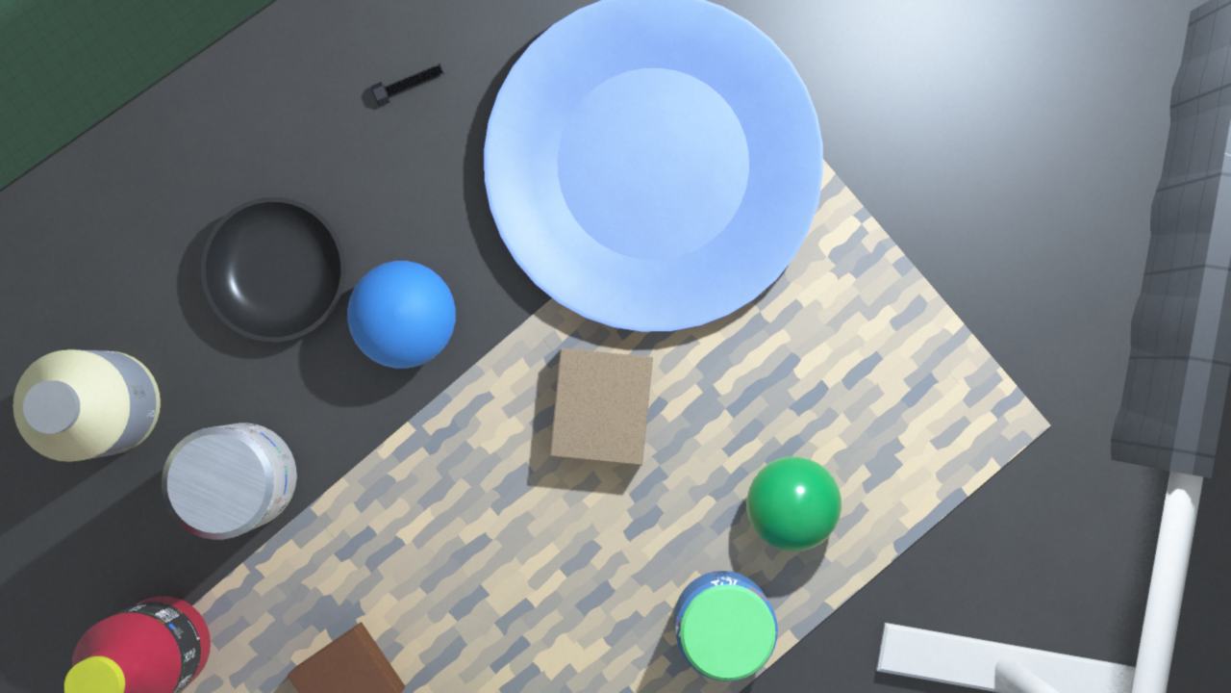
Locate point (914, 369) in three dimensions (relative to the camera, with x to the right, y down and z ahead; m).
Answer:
(0.188, 0.014, 1.710)

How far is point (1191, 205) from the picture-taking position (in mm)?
1321

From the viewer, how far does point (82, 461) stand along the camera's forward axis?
171.3 cm

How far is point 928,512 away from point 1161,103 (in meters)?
0.30

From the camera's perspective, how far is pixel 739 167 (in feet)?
5.60

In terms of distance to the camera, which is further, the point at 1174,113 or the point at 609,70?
the point at 609,70

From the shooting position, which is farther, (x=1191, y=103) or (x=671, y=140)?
(x=671, y=140)

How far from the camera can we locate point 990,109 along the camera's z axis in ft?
5.62

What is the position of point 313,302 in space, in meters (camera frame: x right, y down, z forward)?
(-0.190, -0.028, 1.706)

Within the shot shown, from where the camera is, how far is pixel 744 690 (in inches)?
67.37

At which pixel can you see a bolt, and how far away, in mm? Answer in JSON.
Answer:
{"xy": [402, 85], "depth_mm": 1706}

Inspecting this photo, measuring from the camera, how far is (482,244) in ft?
5.62

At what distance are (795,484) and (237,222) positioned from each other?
386mm

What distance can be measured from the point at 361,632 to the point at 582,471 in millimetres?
171

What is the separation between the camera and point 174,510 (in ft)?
5.22

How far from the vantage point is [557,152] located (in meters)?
1.71

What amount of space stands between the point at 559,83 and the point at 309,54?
0.525ft

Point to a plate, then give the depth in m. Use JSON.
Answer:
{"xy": [653, 163], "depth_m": 1.707}
